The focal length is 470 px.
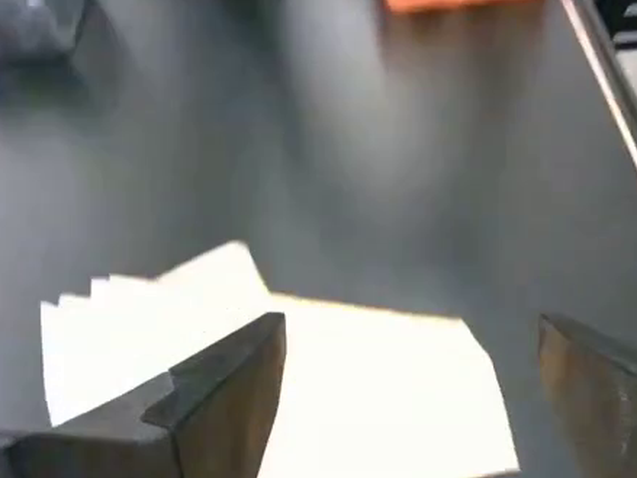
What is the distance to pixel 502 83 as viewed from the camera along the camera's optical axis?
1.338ft

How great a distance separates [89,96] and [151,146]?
93 mm

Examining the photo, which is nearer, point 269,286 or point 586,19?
point 269,286

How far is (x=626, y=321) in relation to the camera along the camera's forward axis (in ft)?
0.973

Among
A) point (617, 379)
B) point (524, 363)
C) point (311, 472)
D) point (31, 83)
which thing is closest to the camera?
point (617, 379)

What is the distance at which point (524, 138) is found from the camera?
14.87 inches

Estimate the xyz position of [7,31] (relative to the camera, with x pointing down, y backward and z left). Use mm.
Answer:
(-195, -478, 290)

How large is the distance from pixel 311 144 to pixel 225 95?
0.328 ft

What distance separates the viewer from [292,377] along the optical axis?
294 millimetres

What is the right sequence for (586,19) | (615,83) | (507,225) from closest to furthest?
1. (507,225)
2. (615,83)
3. (586,19)

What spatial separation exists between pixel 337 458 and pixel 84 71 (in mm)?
422

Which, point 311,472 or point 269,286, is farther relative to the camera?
point 269,286

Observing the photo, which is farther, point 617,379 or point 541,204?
point 541,204

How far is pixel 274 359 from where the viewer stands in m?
0.096

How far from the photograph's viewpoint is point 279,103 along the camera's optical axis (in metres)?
0.427

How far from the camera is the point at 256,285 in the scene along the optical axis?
0.334m

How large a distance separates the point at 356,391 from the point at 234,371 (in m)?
0.222

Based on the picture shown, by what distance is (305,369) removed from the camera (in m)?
0.295

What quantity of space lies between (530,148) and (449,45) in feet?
0.448

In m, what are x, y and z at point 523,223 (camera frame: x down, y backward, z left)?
(-0.012, -0.342, -0.155)

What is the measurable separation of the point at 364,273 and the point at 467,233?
0.084 meters

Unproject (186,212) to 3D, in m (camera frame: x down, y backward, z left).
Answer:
(-0.020, -0.384, 0.102)

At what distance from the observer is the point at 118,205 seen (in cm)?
39.6
